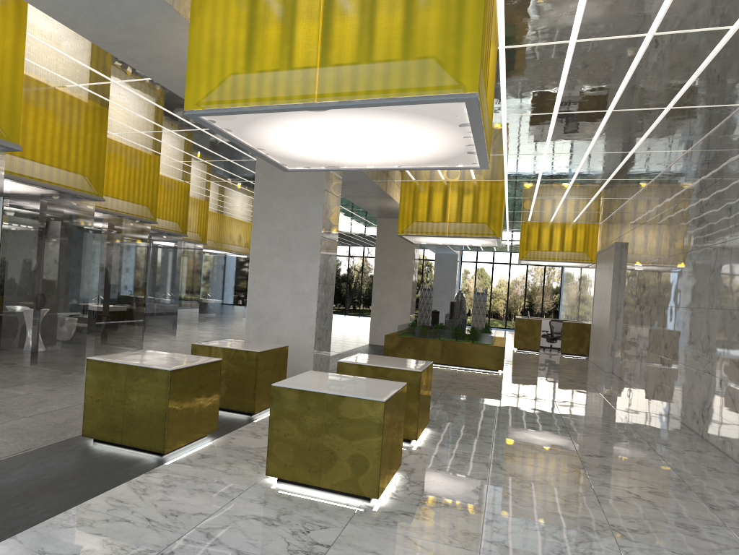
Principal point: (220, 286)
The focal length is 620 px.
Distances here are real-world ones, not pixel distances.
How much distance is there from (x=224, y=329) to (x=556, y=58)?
809 inches

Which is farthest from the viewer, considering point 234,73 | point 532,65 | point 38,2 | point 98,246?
point 98,246

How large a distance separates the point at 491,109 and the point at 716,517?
547 cm

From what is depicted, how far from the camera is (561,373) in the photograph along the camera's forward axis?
2011 centimetres

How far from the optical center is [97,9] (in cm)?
721

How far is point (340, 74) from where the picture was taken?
20.3 feet

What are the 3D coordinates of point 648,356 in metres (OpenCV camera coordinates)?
(11.29, 1.84, 16.23)

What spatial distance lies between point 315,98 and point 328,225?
24.1 ft

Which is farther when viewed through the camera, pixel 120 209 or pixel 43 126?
pixel 120 209

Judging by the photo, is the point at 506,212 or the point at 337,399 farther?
the point at 506,212

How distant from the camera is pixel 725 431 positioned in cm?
1028

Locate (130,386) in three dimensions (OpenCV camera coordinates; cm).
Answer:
(-114, 128, 788)

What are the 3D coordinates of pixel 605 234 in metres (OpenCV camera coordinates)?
(15.99, -2.17, 25.55)

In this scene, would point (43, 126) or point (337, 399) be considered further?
point (43, 126)

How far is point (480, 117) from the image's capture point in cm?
624

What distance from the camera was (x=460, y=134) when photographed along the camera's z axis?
7019 mm

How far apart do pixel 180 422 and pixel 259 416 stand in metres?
2.95

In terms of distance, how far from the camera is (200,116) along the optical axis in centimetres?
696

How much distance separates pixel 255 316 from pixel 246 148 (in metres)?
5.82

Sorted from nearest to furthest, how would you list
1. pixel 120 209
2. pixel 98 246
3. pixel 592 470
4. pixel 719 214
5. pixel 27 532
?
pixel 27 532
pixel 592 470
pixel 719 214
pixel 120 209
pixel 98 246

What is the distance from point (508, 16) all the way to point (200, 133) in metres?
8.58

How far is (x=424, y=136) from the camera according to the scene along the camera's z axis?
23.7ft

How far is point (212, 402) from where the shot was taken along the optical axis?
347 inches
